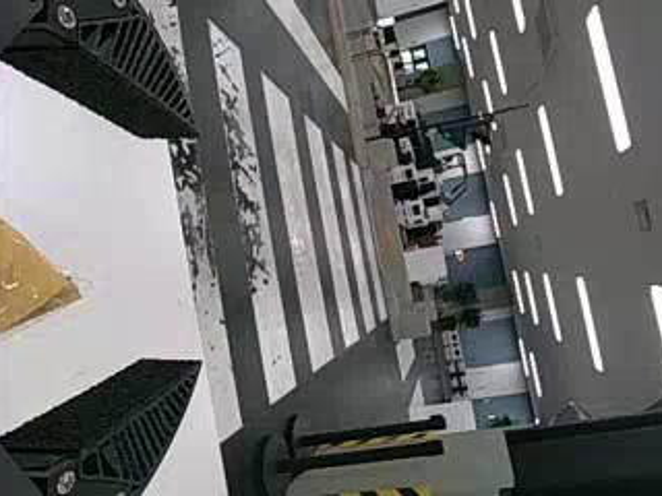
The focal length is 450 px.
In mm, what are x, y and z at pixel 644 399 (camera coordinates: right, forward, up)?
(3164, 4320, -1539)

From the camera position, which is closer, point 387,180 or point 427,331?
point 427,331

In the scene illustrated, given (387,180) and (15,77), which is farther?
(387,180)

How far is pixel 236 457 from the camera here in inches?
81.51

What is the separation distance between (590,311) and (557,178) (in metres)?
1.819

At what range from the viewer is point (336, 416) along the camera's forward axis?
3456 millimetres

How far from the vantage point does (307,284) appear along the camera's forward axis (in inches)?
135.11

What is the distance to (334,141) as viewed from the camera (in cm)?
532.7

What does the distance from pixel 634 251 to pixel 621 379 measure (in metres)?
1.898

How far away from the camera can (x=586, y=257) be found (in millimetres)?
5364

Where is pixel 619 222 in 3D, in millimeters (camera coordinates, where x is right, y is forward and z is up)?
(2746, 4090, 247)

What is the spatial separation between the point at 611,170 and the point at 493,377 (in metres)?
10.819

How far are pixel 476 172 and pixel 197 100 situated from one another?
12.412m

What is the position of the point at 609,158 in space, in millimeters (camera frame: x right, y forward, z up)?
(2627, 4061, 852)

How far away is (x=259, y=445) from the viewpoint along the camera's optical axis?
7.484 feet

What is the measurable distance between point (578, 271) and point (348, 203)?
3.307m

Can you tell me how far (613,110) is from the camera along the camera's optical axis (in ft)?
12.024

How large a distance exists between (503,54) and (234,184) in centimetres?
706.6

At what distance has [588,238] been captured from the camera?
515.4 centimetres

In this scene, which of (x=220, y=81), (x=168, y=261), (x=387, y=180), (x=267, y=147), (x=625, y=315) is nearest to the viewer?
(x=168, y=261)

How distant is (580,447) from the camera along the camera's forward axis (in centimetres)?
133.8

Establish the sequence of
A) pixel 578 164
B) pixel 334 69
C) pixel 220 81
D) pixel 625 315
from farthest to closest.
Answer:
1. pixel 334 69
2. pixel 578 164
3. pixel 625 315
4. pixel 220 81
